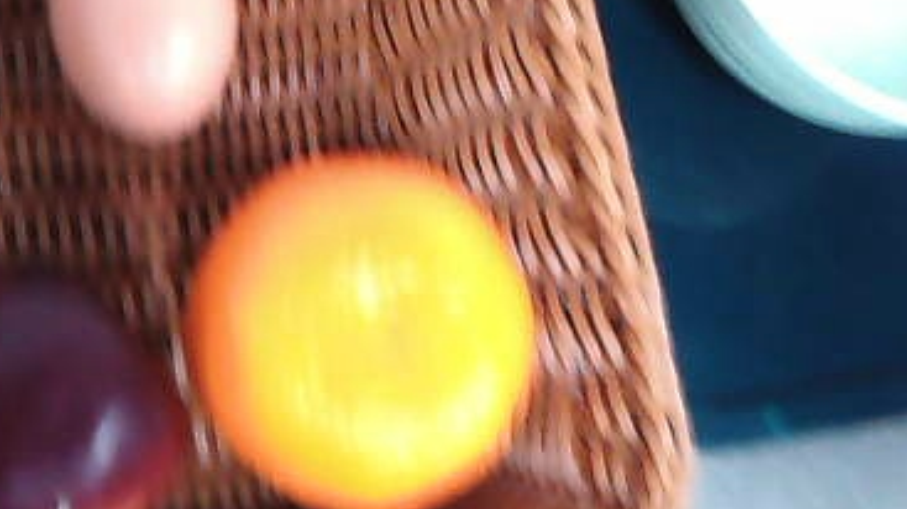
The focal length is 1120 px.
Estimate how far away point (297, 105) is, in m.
0.297
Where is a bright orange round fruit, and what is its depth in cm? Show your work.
Pixel: (359, 317)
Opposite edges: (237, 207), (494, 464)
Apparent size = sqrt((494 - 237)**2 + (464 - 207)**2) = 363 px
True size ~ 7.8 cm
Depth = focal length * true size / apparent size = 1120 * 7.8 / 363 = 24.1 cm
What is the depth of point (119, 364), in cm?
21.9
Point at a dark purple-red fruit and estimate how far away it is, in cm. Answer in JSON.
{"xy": [18, 403], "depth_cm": 21.0}
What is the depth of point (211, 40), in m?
0.256
